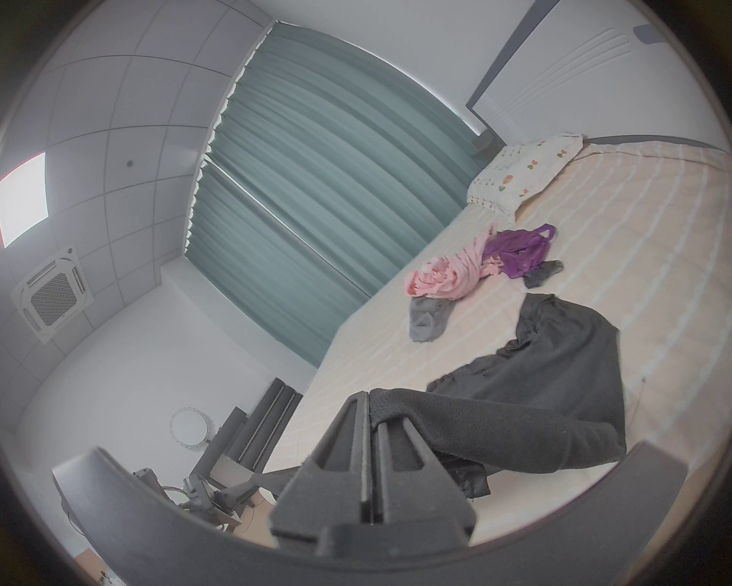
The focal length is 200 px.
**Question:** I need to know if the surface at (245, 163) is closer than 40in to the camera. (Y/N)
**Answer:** N

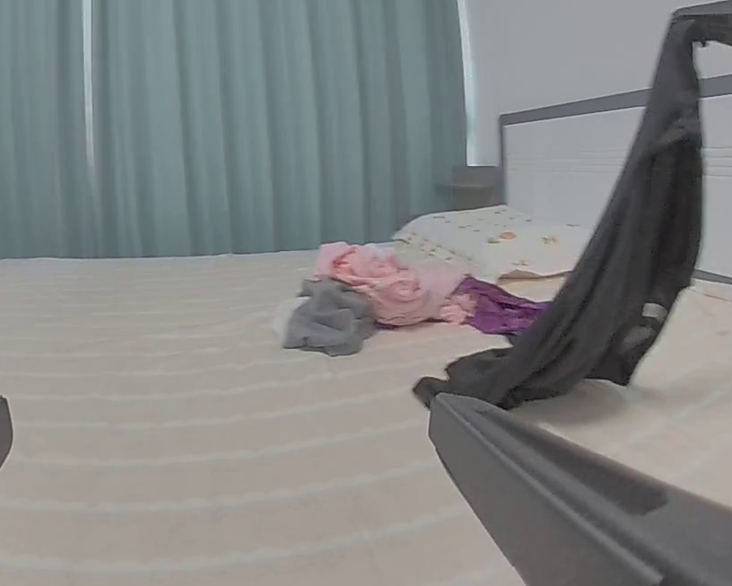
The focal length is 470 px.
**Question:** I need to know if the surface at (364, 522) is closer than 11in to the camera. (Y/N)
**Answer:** N

